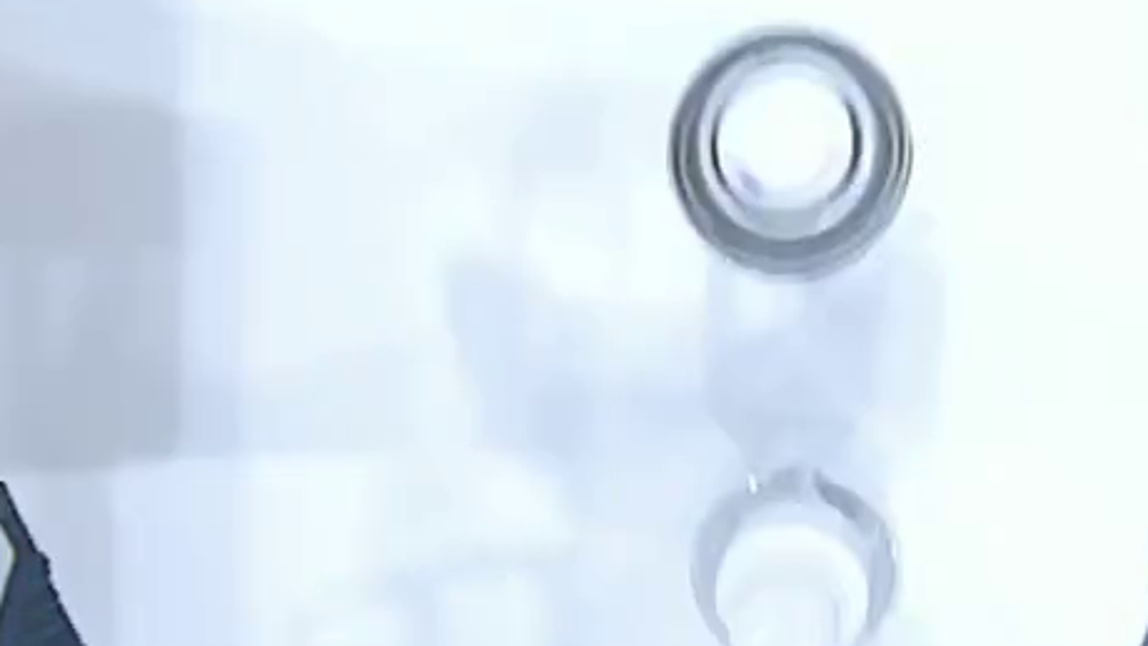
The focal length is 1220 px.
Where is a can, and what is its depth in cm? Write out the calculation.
Location: (792, 145)
Endpoints: (672, 153), (912, 153)
Span in pixels = 912 − 672 = 240 px
True span ≈ 4.4 cm
Distance from the camera = focal length × true span / span in pixels = 1220 × 4.4 / 240 = 22.4 cm
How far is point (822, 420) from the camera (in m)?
0.311
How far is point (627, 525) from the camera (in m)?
0.323
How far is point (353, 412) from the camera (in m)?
0.333
